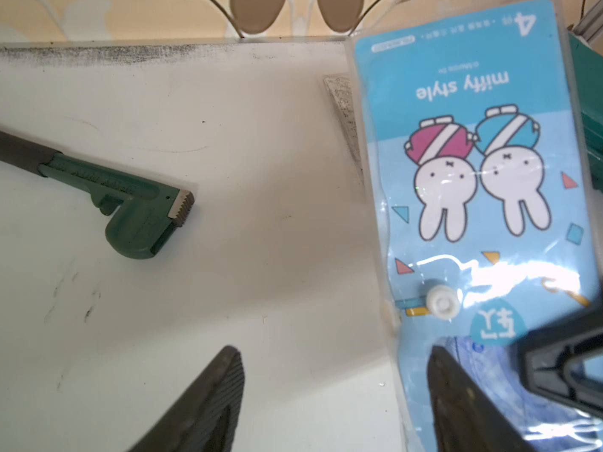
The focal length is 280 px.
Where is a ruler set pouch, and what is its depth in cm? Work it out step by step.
Location: (470, 133)
Opposite edges: (378, 235), (587, 205)
Span in pixels = √((587 − 378)² + (235 − 205)²) = 211 px
True span ≈ 8.0 cm
Distance = focal length × true span ÷ span in pixels = 280 × 8.0 ÷ 211 = 10.6 cm
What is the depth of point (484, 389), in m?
0.11
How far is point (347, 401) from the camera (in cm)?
22.0
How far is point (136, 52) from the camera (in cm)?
32.4
